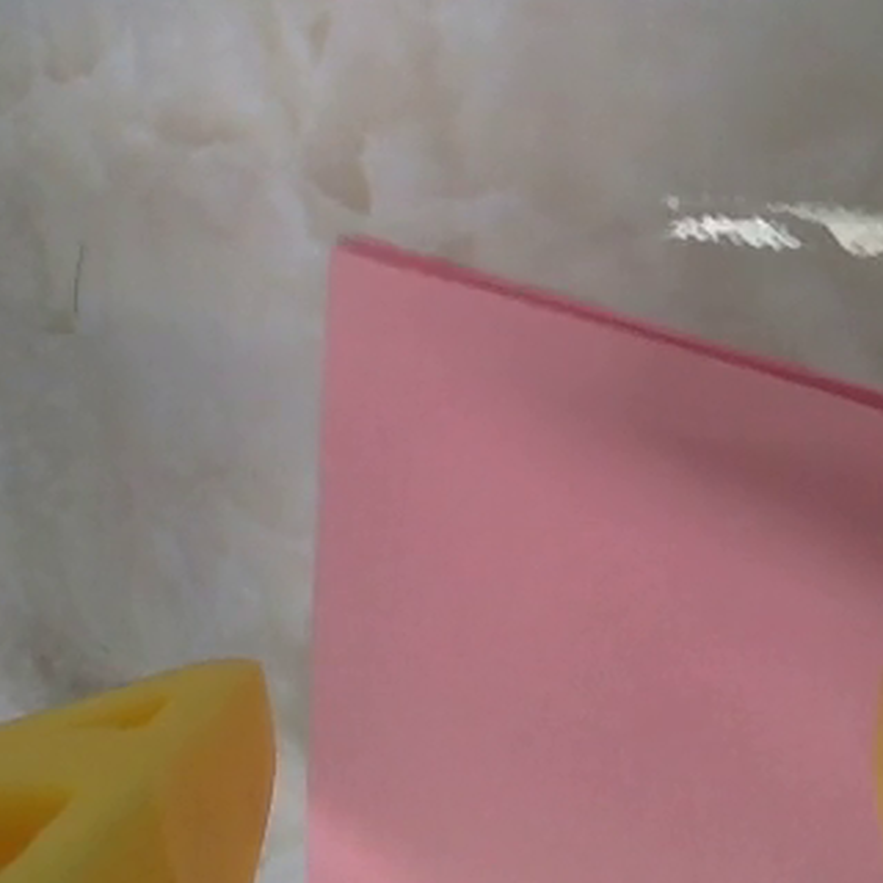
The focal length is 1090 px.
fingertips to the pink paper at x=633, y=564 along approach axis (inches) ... 0.8
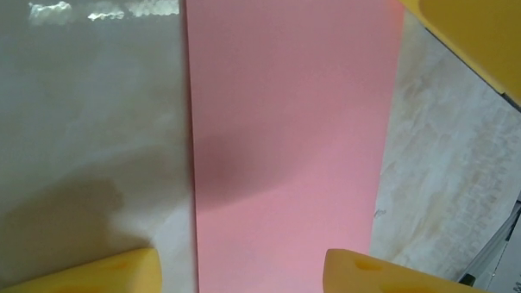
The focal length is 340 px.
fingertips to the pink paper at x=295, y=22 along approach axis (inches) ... 1.3
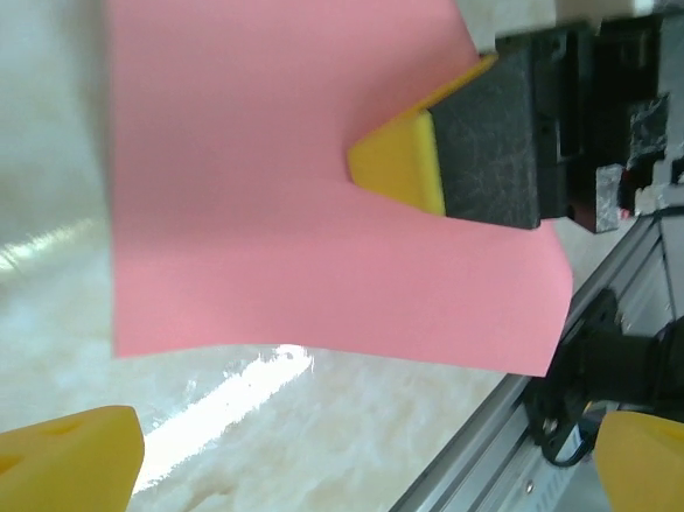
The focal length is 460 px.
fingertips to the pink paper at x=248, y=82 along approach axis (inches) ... 3.5
